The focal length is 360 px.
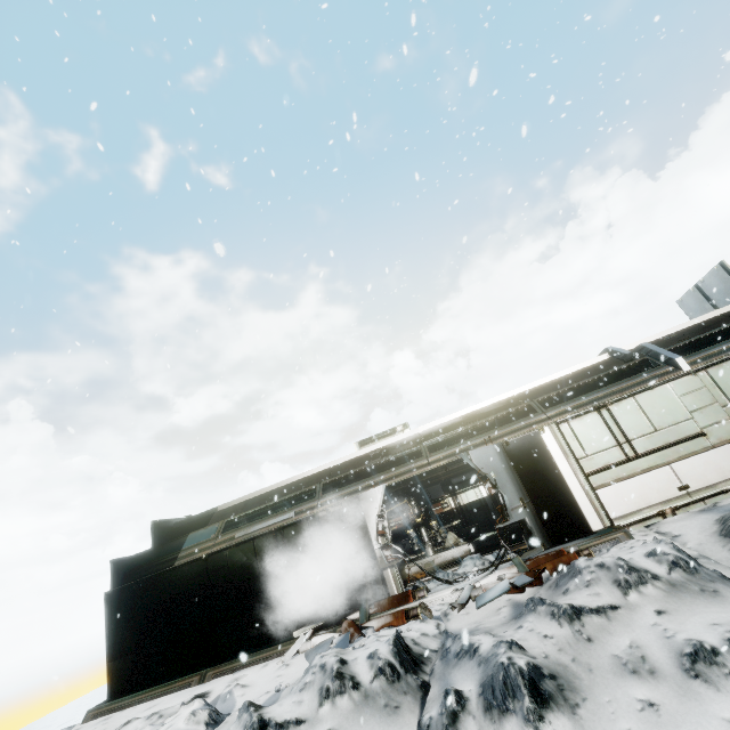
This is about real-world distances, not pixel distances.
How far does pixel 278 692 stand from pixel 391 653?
278cm

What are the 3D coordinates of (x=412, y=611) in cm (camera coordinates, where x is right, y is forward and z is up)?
(100, 774, -524)

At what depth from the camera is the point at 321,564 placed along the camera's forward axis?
33.0 feet

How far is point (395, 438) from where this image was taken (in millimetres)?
13812

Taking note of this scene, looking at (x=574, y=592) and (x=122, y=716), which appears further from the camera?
(x=122, y=716)

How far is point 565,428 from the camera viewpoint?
31.7 ft

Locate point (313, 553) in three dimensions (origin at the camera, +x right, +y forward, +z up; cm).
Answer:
(-145, 1019, -527)

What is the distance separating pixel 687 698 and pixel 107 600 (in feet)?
45.8

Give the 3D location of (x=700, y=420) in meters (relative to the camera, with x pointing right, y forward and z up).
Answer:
(8.28, 8.99, -1.36)

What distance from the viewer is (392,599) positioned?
881cm

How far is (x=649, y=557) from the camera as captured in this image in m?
5.98

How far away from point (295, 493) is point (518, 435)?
7170mm

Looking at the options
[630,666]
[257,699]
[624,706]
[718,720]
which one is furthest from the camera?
[257,699]

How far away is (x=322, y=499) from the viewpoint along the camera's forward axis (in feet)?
36.8

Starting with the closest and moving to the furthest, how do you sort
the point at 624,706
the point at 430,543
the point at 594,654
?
the point at 624,706 < the point at 594,654 < the point at 430,543

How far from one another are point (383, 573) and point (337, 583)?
54.4 inches

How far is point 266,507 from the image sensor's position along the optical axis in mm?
12797

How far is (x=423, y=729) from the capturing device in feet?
15.6

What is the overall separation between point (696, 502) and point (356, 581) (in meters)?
8.48

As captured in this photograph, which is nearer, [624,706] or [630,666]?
[624,706]

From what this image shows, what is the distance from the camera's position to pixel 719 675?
4.05 m

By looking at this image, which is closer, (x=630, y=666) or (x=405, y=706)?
(x=630, y=666)

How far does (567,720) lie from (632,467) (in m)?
6.63
